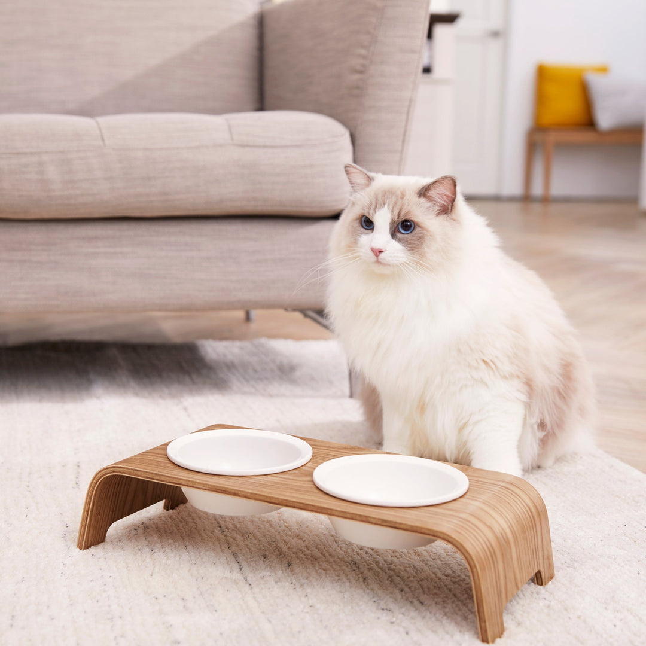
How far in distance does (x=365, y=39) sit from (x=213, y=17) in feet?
2.42

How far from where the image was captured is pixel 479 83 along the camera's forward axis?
575 centimetres

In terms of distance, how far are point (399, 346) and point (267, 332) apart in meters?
1.15

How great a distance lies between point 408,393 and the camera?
3.59 ft

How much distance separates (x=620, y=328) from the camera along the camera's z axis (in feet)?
6.98

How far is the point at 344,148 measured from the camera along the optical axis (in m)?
1.51

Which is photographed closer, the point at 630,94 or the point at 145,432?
the point at 145,432

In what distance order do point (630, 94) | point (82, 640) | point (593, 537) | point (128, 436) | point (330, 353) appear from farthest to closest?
point (630, 94)
point (330, 353)
point (128, 436)
point (593, 537)
point (82, 640)

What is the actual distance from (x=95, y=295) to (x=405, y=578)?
902mm

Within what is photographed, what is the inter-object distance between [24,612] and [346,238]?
0.63 metres

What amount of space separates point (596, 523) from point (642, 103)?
5.27 metres

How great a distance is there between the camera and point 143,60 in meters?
2.07

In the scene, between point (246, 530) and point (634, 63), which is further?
point (634, 63)

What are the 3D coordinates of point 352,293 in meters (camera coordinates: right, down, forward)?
(0.04, -0.04, 1.09)

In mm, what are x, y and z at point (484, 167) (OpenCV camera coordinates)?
(1307, -1263, 5969)

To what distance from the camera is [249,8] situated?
2.12 meters

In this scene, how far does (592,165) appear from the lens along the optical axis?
602cm

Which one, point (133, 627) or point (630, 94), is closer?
point (133, 627)

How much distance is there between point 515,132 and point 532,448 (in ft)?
17.0

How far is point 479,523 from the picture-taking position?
0.73 m

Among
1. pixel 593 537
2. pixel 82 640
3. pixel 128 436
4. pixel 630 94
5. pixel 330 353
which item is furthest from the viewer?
pixel 630 94

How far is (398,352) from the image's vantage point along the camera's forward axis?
1.06 meters

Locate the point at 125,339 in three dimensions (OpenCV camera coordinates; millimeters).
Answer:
(-566, 47, 2113)
